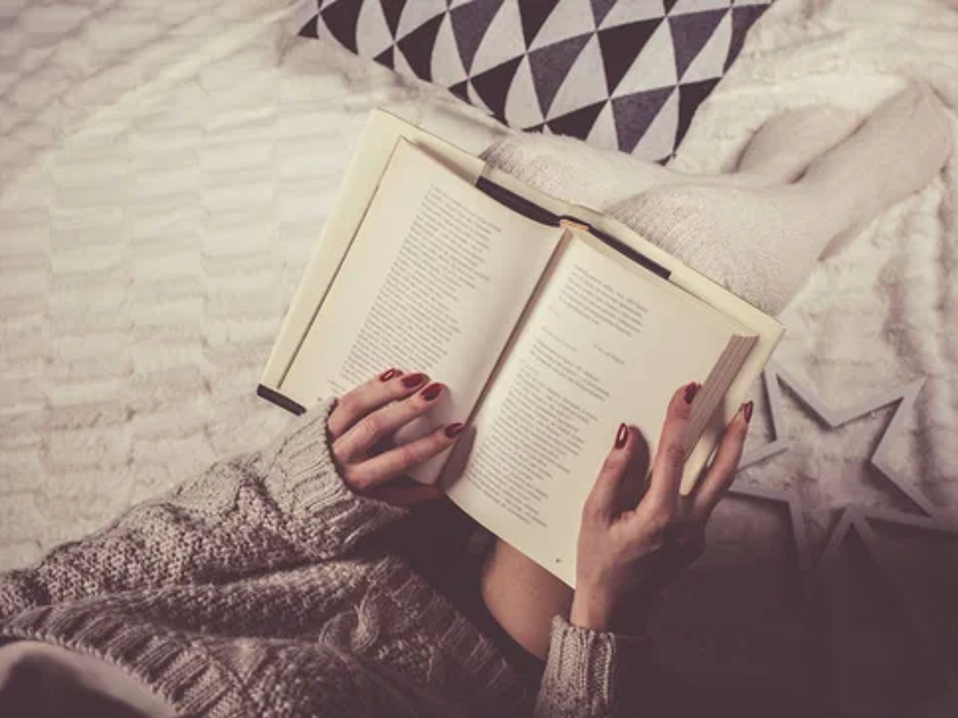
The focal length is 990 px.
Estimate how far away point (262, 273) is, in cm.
91.8
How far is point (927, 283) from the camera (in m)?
0.85
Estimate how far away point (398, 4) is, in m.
0.92
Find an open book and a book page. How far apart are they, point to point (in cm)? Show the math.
Open book: at (511, 333), depth: about 62.4 cm
Book page: at (580, 396), depth: about 60.9 cm
Difference in the image plane: about 5.8 cm
Depth difference = 62.4 - 60.9 = 1.5 cm
Total distance = sqrt(difference in the image plane^2 + depth difference^2) = sqrt(5.8^2 + 1.5^2) = 6.0 cm
